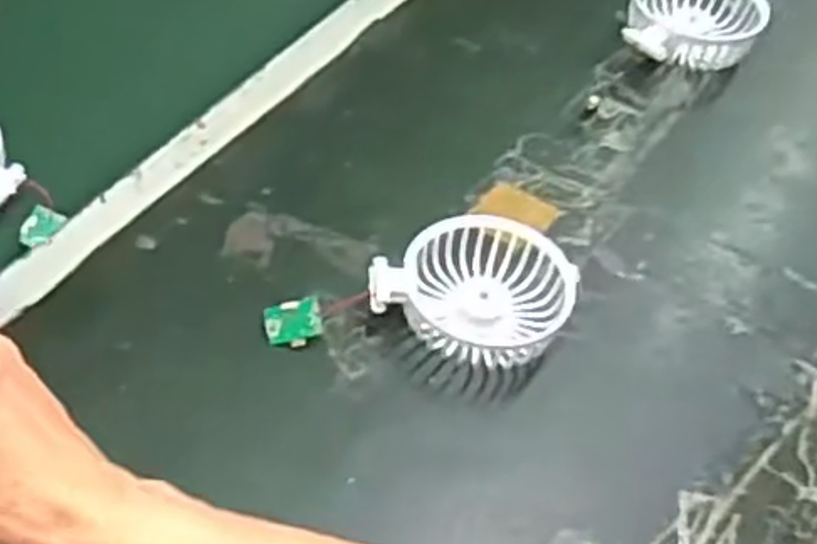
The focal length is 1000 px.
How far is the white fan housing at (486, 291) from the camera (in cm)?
55.4
